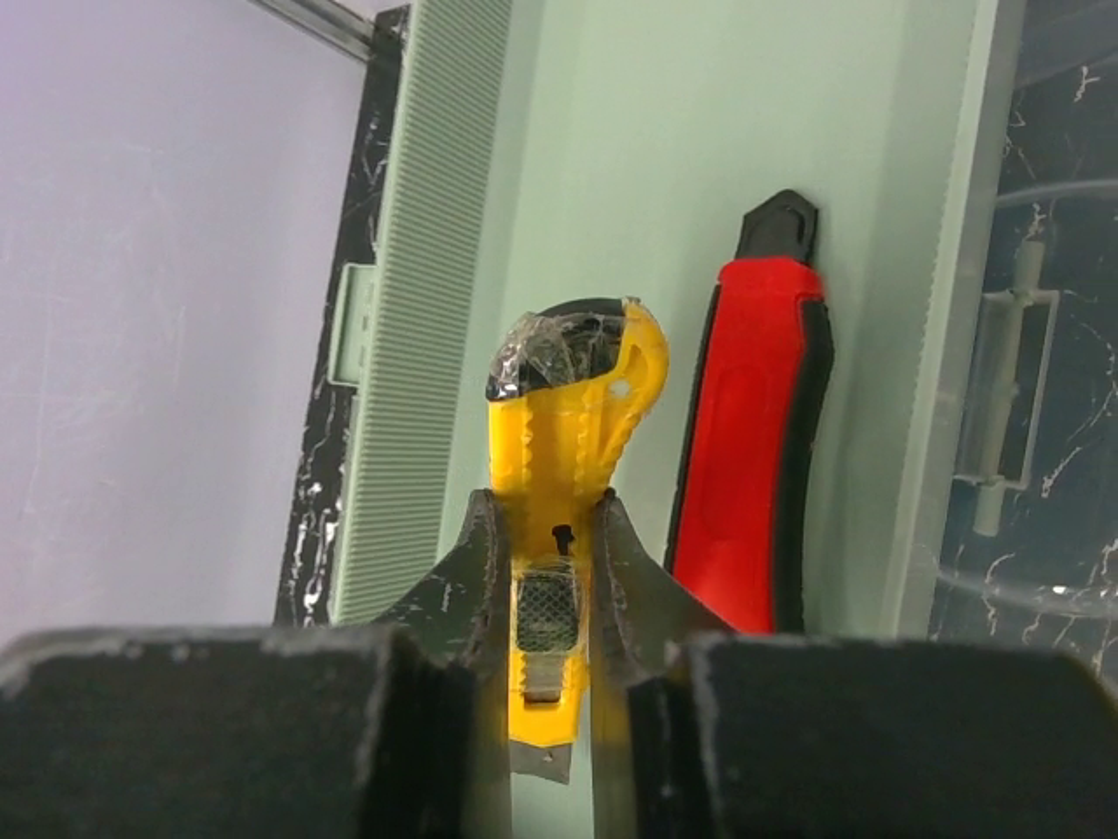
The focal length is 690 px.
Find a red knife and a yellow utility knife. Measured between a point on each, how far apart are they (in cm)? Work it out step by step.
Red knife: at (752, 492), depth ≈ 16.4 cm
Yellow utility knife: at (568, 411), depth ≈ 12.2 cm
Difference in the image plane ≈ 4.8 cm
Depth difference = 16.4 − 12.2 = 4.2 cm
Total distance = √(difference in the image plane² + depth difference²) = √(4.8² + 4.2²) = 6.4 cm
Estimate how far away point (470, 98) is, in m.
0.233
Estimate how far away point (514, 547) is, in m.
0.131
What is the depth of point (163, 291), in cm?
61.5
